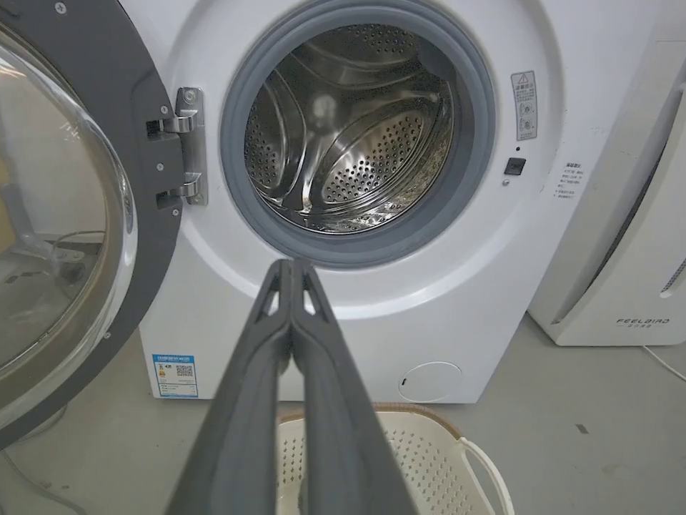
**Question:** Which has more distance from the camera: the spot at pixel [491, 37] or the spot at pixel [645, 93]?
**Answer:** The spot at pixel [645, 93]

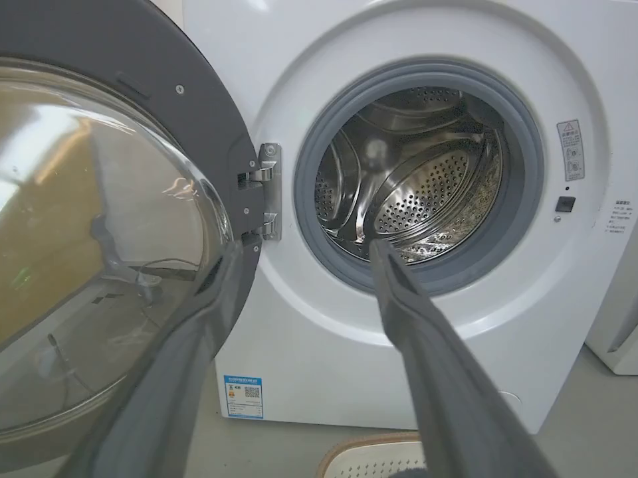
**Question:** Which has more distance from the camera: the spot at pixel [100, 107] or the spot at pixel [531, 51]?
**Answer:** The spot at pixel [531, 51]

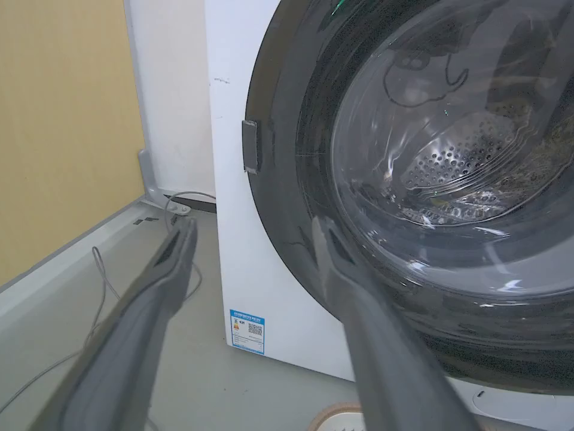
**Question:** Which has more distance from the camera: the spot at pixel [395, 245] or the spot at pixel [324, 324]?
**Answer:** The spot at pixel [324, 324]

